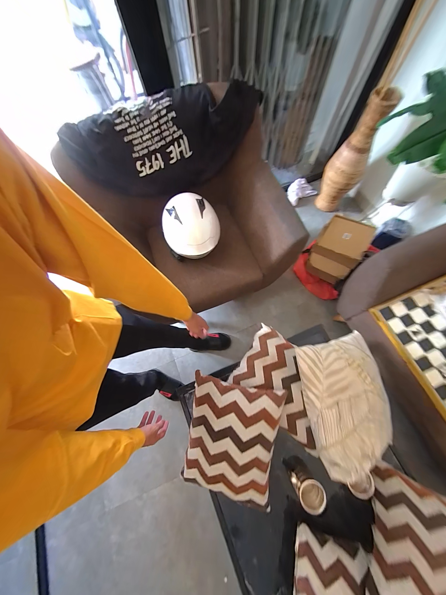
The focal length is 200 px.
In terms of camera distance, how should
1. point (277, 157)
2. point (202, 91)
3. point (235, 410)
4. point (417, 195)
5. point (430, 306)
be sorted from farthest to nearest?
point (277, 157)
point (417, 195)
point (430, 306)
point (202, 91)
point (235, 410)

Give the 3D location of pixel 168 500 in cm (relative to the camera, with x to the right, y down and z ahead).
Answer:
(-29.1, 107.6, 104.4)

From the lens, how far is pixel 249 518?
64.2 centimetres

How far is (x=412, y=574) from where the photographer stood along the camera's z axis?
468 millimetres

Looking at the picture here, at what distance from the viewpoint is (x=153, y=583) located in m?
0.936

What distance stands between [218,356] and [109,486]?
88.5 cm

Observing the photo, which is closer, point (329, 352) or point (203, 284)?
point (329, 352)

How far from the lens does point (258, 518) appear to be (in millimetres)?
643

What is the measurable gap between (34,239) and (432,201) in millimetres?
1648

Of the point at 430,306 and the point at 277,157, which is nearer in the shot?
the point at 430,306

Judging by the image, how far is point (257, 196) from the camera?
922mm

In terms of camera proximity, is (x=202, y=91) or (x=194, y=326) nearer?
(x=194, y=326)

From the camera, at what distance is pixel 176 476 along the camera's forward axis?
1.058m

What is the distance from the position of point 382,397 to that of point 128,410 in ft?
3.884

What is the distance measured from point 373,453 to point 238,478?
1.164 feet

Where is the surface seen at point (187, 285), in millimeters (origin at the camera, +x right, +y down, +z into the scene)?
(-175, -58, 967)

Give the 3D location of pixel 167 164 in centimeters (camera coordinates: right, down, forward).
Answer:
(-24.1, -58.1, 86.0)

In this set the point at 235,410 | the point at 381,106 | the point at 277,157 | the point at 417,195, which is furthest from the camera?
the point at 277,157

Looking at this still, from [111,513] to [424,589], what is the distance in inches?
50.58

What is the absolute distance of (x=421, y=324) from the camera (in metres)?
0.844

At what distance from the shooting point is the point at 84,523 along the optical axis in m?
1.013

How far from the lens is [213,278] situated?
0.978 metres

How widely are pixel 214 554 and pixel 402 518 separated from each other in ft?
3.126
